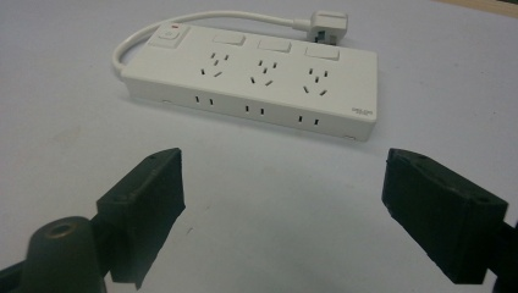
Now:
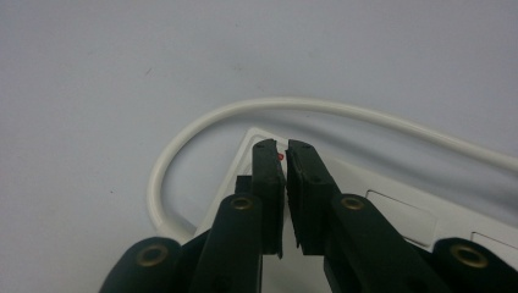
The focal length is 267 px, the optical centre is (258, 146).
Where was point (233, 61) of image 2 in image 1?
[161, 16]
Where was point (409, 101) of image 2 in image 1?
[250, 22]
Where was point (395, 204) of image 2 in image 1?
[227, 35]
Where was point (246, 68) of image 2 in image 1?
[167, 18]
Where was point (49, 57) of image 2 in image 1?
[51, 22]
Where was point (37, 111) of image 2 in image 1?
[44, 42]
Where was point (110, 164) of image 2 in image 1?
[90, 57]
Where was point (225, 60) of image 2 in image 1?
[156, 16]
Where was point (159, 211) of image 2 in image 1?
[118, 62]
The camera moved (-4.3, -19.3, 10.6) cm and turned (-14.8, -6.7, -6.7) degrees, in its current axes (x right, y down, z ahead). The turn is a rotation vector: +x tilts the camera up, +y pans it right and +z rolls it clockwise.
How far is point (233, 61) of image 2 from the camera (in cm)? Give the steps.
In image 1: (161, 16)
Lens distortion: small
Corrected for the turn = (161, 16) rotated by (14.8, 6.7, 6.7) degrees = (203, -88)
Shift in y = -88 - 61 = -149 px
Pixels from centre = -88 - 146 = -234 px
Depth = (focal length * move down - pixels from centre * move ahead) / shift = (267 * (-19.3) - (-234) * 10.6) / (-149) = (-5153.1 - (-2480.4)) / (-149) = -2672.7 / (-149) = 17.9 cm
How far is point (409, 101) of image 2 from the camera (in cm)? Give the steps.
In image 1: (250, 22)
Lens distortion: small
Corrected for the turn = (250, 22) rotated by (14.8, 6.7, 6.7) degrees = (305, -75)
Shift in y = -75 - 101 = -176 px
Pixels from centre = -75 - 146 = -221 px
Depth = (focal length * move down - pixels from centre * move ahead) / shift = (267 * (-19.3) - (-221) * 10.6) / (-176) = (-5153.1 - (-2342.6)) / (-176) = -2810.5 / (-176) = 16.0 cm
